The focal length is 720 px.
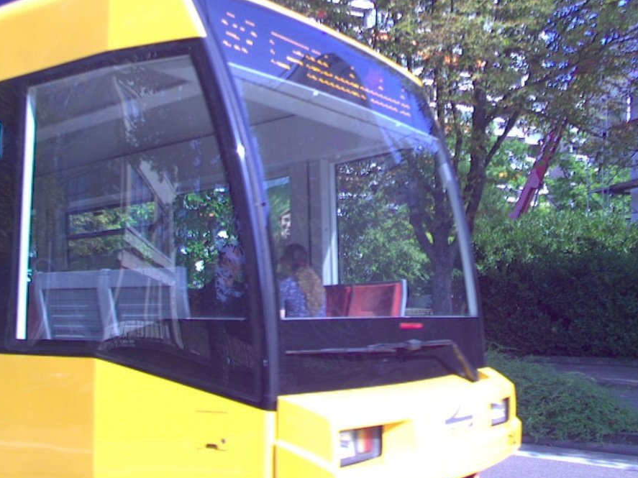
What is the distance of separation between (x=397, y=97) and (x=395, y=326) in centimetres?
72

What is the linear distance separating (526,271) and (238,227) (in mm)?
1969

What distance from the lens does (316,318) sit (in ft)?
8.57

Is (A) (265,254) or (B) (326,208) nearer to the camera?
(B) (326,208)

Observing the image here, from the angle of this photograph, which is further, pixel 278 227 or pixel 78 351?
pixel 78 351

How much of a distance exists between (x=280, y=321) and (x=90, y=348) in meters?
1.52

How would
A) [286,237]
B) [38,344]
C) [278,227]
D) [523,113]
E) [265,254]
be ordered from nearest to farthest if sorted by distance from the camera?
1. [278,227]
2. [286,237]
3. [265,254]
4. [38,344]
5. [523,113]

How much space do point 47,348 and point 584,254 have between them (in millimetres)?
13589

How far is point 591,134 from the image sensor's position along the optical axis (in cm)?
386

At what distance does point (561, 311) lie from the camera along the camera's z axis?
3.43 m

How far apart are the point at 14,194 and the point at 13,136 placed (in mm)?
2211

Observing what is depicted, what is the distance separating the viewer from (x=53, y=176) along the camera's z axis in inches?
283

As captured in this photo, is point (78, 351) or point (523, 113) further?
point (523, 113)

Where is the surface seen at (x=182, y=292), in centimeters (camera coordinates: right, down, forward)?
(-55, 21, 291)

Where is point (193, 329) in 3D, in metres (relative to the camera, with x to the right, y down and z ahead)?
(-0.50, 0.36, 2.90)

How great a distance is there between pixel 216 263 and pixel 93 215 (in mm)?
4755

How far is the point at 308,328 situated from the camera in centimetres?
258

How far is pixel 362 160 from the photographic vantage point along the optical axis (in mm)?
5220

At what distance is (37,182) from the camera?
290 inches

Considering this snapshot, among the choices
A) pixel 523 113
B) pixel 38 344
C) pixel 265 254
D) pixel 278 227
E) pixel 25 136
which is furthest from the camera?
pixel 25 136

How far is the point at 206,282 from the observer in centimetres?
290

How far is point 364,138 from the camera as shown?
4.90m

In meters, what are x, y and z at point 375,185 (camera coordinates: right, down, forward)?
(0.39, -0.36, 4.92)
